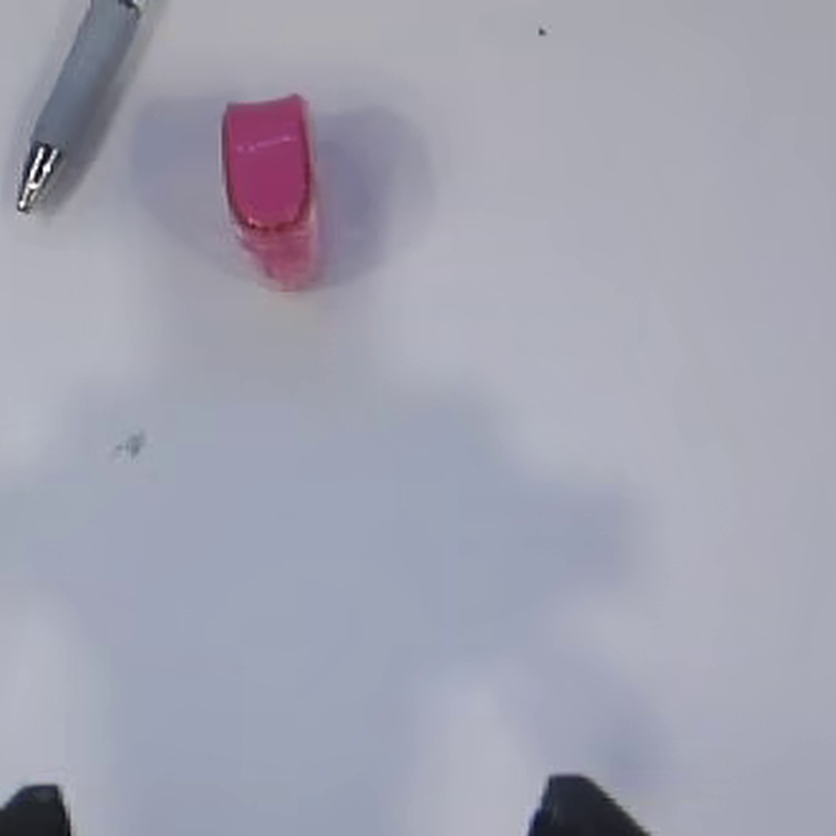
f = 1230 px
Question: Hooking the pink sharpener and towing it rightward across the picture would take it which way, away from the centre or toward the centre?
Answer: toward the centre

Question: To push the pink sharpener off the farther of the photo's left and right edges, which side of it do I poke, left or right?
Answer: left

